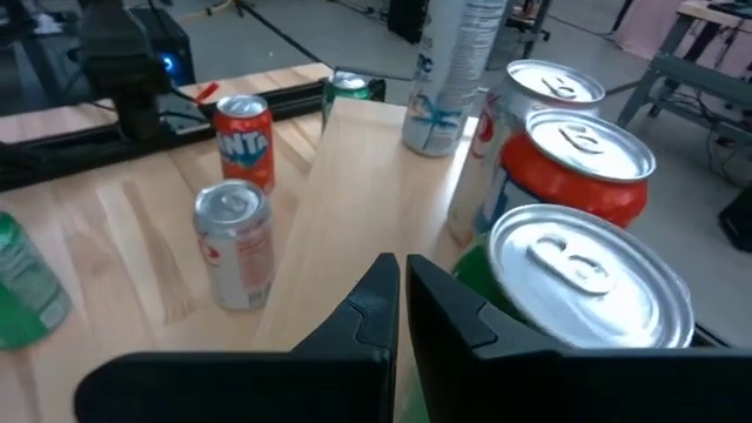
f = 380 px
Prompt: Put a dot at the midpoint of the green-rimmed can at pixel [568, 274] and the green can at pixel [35, 301]: is the green can at pixel [35, 301] to the dot's right or left?
Response: left

Prompt: If the camera's near clipping plane were pushed steadily outward, which of the green-rimmed can at pixel [568, 274] or the red can at pixel [243, 115] would get clipped first?
Response: the green-rimmed can

Prompt: To push the green can at pixel [35, 301] closer to the red can at pixel [243, 115], which way in the camera image should the gripper shove it, right or left?
Response: right

Prompt: Rebuilding this photo as paper cutout layers, should the red can at pixel [243, 115] be placed in front of the green-rimmed can at pixel [568, 274]?
Response: no

Prompt: Would the red can at pixel [243, 115] be on the left or right hand side of a person looking over the camera's shoulder?
Response: left

Prompt: If every pixel's x is replaced by the image width minus x, which side of the Diet Coke can at pixel [233, 209] does the green-rimmed can at pixel [568, 274] land on, left or right?
Response: left

